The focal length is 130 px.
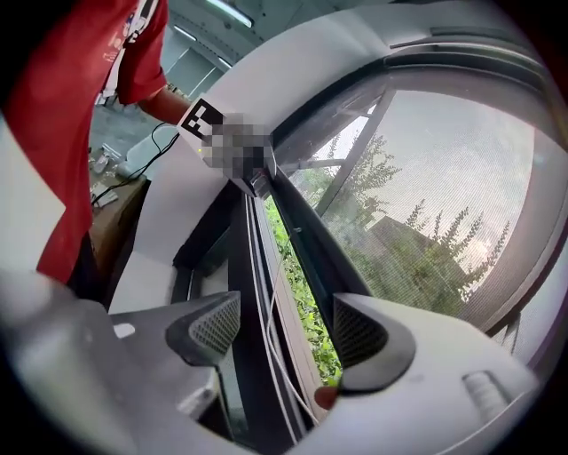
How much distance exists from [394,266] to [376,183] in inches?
10.89

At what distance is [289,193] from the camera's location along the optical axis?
0.16 m

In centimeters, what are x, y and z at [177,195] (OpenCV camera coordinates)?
(-39.6, -11.9, 42.2)

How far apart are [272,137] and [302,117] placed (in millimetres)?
115

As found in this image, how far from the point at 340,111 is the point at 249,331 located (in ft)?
2.00

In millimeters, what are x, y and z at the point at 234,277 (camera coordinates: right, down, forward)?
(-82, 84, 213)

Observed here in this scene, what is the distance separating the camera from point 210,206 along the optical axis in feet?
1.62

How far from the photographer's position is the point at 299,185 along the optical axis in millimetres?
525

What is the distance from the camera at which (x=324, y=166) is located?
1.620 feet

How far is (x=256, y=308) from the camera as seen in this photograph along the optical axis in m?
0.14

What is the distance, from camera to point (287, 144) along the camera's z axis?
0.38 meters

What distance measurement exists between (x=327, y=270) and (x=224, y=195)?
48.3 cm

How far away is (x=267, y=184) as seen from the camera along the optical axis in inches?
10.51

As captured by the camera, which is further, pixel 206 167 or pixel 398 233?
pixel 206 167

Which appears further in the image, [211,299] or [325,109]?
[325,109]

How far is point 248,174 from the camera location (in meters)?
0.25

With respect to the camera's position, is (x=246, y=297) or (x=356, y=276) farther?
(x=246, y=297)
